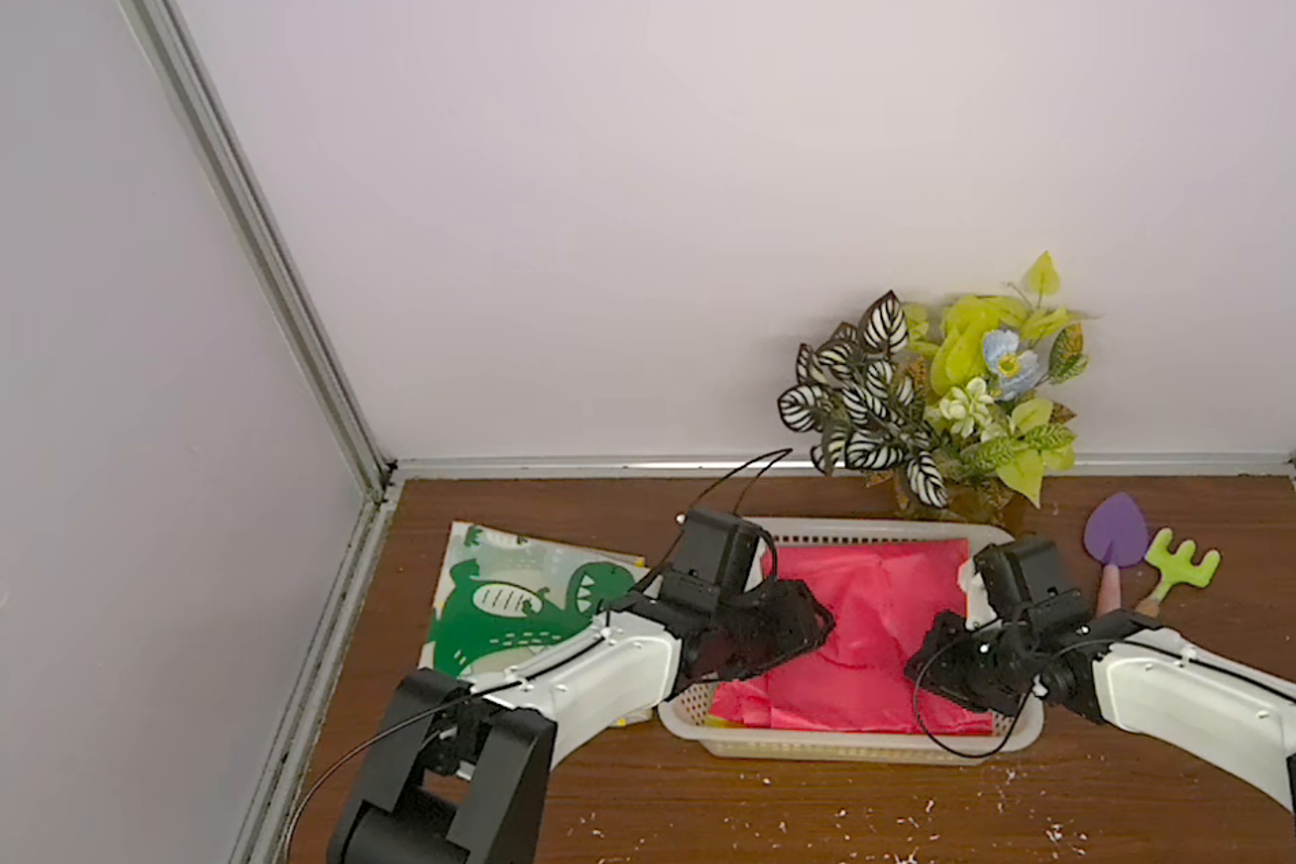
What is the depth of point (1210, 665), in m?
0.630
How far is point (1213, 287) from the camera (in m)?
1.050
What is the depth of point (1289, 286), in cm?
104.9
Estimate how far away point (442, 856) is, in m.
0.516
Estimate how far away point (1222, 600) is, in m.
1.104
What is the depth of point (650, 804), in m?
0.956
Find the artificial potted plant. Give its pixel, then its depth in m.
(959, 403), 0.960 m
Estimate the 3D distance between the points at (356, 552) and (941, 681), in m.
0.773
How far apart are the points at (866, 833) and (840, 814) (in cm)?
3.1
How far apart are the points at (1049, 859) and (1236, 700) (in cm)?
38.7
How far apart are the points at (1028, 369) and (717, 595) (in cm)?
38.9
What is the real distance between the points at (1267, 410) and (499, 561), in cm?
91.9
